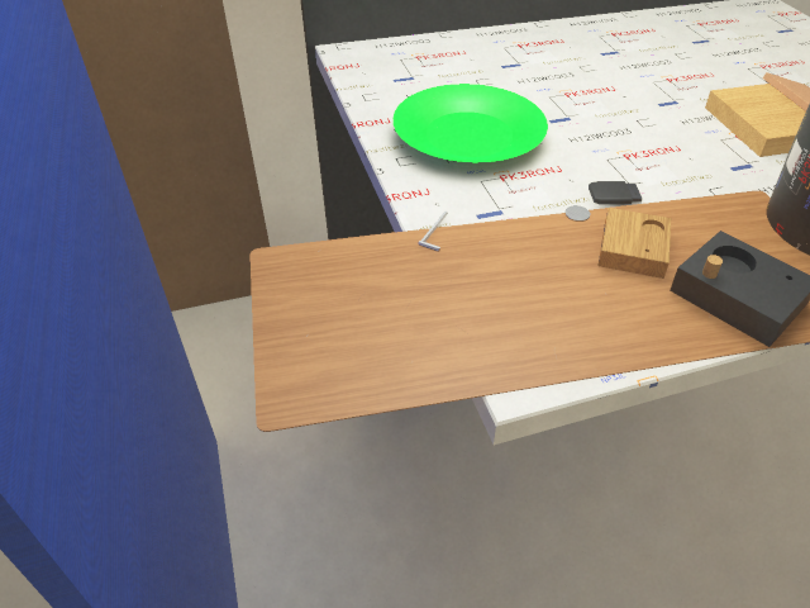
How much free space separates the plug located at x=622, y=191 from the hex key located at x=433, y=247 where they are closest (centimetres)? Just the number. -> 15.7
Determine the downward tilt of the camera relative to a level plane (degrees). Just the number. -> 44
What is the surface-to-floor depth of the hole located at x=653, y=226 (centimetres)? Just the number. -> 0.5
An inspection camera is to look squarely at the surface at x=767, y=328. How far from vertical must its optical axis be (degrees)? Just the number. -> 90
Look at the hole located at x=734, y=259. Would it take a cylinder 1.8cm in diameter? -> Yes
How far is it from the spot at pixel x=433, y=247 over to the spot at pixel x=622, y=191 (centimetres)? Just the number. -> 22.1
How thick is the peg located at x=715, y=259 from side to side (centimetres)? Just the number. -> 1.3
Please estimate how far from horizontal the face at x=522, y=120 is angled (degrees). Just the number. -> 26
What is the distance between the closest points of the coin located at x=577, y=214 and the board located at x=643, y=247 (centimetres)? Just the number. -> 1.6
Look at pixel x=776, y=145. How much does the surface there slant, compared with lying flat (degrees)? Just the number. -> 89
